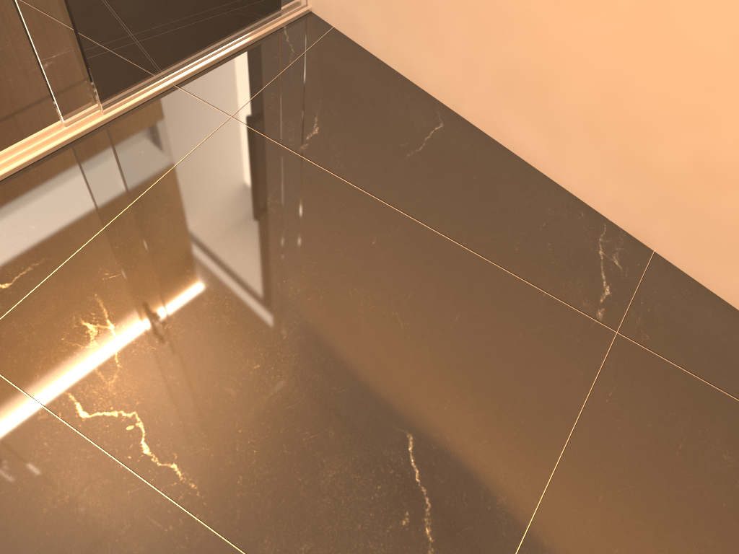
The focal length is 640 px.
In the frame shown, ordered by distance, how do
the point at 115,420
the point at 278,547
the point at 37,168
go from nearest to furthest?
1. the point at 278,547
2. the point at 115,420
3. the point at 37,168

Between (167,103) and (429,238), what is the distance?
0.94 meters

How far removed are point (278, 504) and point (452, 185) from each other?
42.2 inches

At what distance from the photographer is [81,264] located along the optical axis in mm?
1693

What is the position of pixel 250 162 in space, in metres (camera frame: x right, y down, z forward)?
(-0.36, -0.35, 1.95)

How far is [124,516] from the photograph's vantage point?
1.37 m

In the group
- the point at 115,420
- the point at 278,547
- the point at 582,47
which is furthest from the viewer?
the point at 582,47

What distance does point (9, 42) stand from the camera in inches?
83.0

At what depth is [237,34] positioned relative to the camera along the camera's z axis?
7.13 feet

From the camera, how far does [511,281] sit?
71.5 inches

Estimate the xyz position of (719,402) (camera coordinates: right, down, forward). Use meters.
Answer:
(0.92, 0.33, 1.68)

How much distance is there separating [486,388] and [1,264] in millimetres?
1296

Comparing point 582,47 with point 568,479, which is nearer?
point 568,479

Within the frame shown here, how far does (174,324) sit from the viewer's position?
5.34ft

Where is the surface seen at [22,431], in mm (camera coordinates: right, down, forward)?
(-785, 350, 1446)

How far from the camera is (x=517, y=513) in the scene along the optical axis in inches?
57.8

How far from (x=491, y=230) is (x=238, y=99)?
0.92m

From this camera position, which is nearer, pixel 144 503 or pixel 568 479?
pixel 144 503

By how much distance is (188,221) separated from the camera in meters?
1.81

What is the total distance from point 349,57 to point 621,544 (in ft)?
5.65

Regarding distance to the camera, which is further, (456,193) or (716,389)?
(456,193)

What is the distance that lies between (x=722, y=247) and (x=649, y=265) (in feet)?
0.66

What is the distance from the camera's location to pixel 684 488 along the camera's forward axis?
154cm
